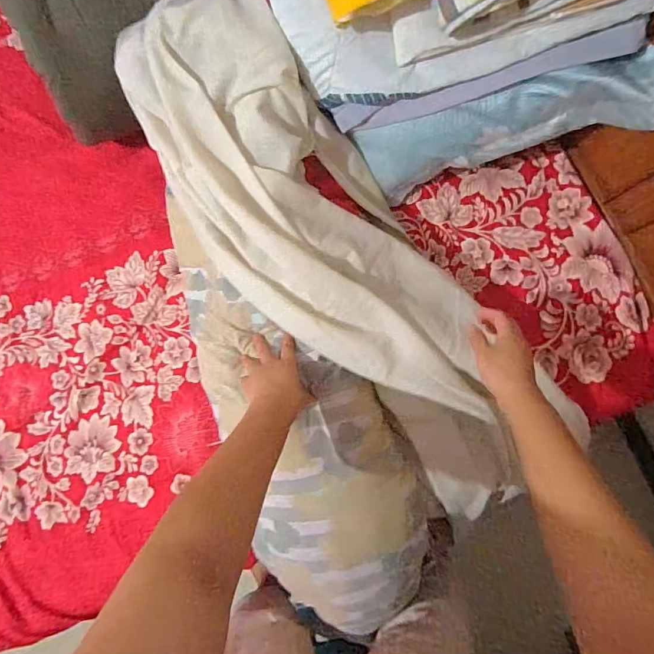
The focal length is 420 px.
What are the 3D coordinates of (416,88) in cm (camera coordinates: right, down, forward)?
(12.5, -33.9, 57.2)

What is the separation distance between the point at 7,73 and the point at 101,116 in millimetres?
414

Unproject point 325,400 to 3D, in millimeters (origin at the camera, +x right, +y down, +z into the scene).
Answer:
(-4, 103, 646)

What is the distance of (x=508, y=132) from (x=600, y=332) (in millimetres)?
359

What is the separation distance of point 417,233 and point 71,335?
69.5cm

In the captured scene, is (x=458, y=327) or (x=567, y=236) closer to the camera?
(x=458, y=327)

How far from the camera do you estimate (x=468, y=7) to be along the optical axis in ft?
1.497

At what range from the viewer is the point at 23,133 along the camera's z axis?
2.865 ft

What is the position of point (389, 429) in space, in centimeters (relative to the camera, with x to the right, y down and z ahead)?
(9.2, 14.9, 67.1)

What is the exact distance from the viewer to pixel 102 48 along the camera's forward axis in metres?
0.619

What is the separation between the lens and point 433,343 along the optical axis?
635 millimetres

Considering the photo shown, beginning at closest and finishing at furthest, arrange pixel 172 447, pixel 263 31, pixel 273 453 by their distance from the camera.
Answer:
pixel 273 453, pixel 263 31, pixel 172 447

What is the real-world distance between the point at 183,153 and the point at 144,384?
1.450 ft

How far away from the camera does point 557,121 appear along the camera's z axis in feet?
1.991

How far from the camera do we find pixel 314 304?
2.043ft

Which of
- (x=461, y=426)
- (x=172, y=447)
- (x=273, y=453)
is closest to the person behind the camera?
(x=273, y=453)

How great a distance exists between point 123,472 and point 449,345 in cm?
61.6

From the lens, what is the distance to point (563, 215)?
745 millimetres

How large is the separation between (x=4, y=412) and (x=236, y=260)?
58.0 cm

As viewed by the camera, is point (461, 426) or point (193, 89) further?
point (461, 426)

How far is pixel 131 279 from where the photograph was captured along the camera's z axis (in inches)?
31.80

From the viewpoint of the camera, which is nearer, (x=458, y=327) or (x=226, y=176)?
(x=226, y=176)

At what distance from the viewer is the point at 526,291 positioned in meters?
0.748
